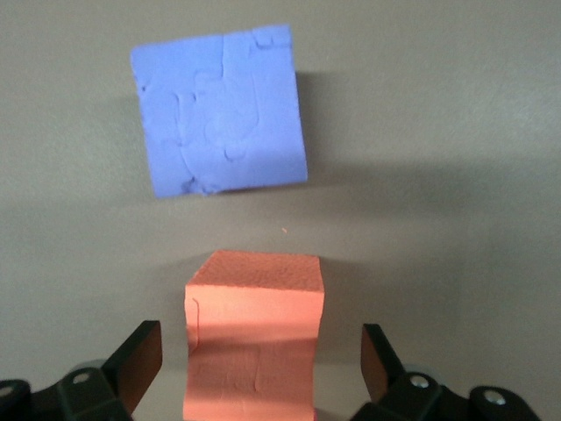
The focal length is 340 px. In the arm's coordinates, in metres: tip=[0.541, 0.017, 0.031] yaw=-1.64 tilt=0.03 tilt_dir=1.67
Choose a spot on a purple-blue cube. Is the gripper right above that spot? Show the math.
Purple-blue cube: pixel (219, 94)
Spot straight below the gripper: (261, 342)
Error right in the picture: about -0.012 m
Error up in the picture: about 0.111 m
Picture right, in the arm's axes = (cos(yaw), sin(yaw)) = (cos(-1.64), sin(-1.64)) = (-0.069, -0.998)
Picture up, in the arm's axes = (-sin(yaw), cos(yaw)) = (0.998, -0.069)
Move = error right * picture right + error up * picture up = -0.012 * (-0.069, -0.998) + 0.111 * (0.998, -0.069) = (0.112, 0.004) m
Target = tip + move = (0.541, 0.017) + (0.112, 0.004) = (0.653, 0.021) m
Length of the move = sqrt(0.112^2 + 0.004^2) = 0.112 m
Lined up (within 0.02 m)? 0.112 >= 0.02, so no
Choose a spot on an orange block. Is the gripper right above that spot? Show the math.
Orange block: pixel (254, 304)
Spot straight below the gripper: (261, 342)
Error right in the picture: about -0.001 m
Error up in the picture: about 0.027 m
Picture right, in the arm's axes = (cos(yaw), sin(yaw)) = (cos(-1.64), sin(-1.64)) = (-0.069, -0.998)
Picture up, in the arm's axes = (-sin(yaw), cos(yaw)) = (0.998, -0.069)
Move = error right * picture right + error up * picture up = -0.001 * (-0.069, -0.998) + 0.027 * (0.998, -0.069) = (0.027, -0.001) m
Target = tip + move = (0.541, 0.017) + (0.027, -0.001) = (0.568, 0.016) m
Length of the move = sqrt(0.027^2 + (-0.001)^2) = 0.027 m
Lined up (within 0.02 m)? 0.027 >= 0.02, so no
